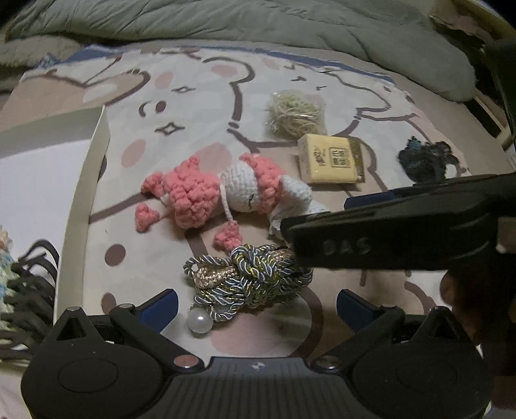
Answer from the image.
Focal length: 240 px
- Judging by the image, how wide do you think the pearl at 199,320 is in centimeters?
- 1.8 cm.
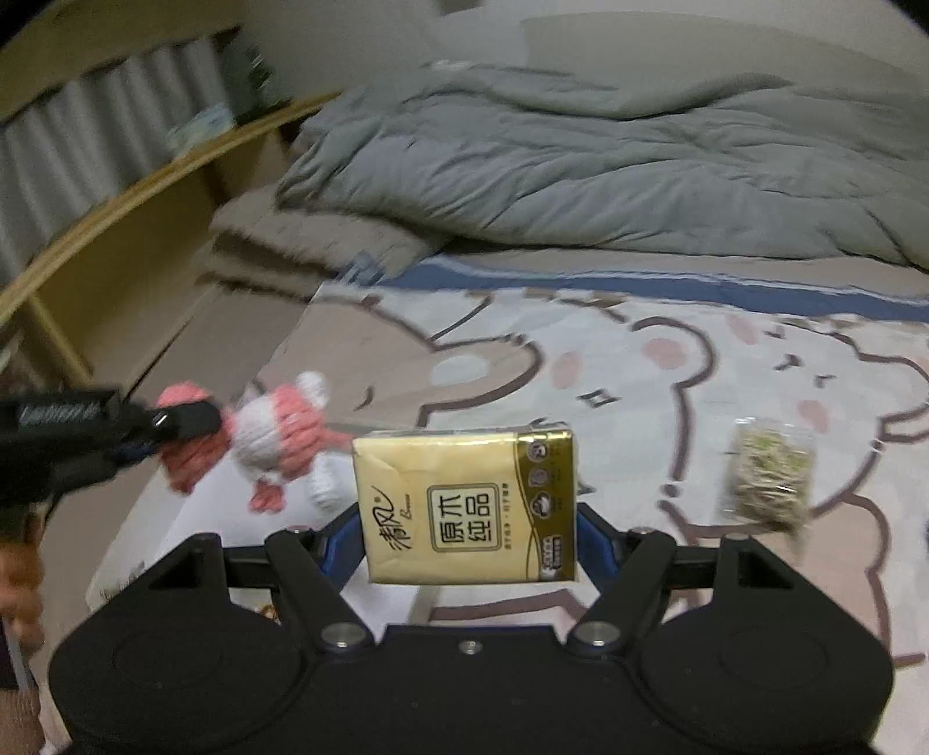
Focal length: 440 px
- Judging by the image, how wide do you think the yellow tissue pack at 468,506 is in centimeters?
- 6.2 cm.
